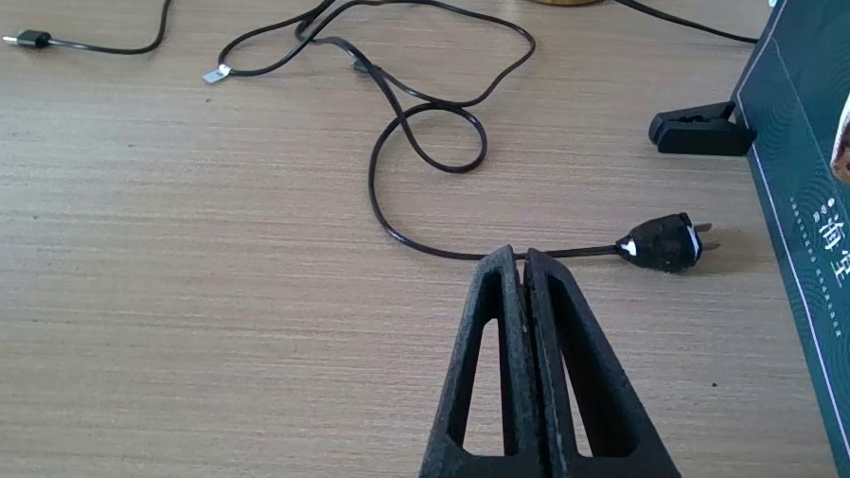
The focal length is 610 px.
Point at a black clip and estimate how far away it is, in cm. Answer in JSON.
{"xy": [696, 130], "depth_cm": 42.1}
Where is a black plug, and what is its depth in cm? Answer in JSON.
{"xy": [662, 246], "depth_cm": 36.7}
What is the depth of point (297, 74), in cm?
45.2
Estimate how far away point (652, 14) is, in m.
0.506
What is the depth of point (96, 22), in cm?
47.3
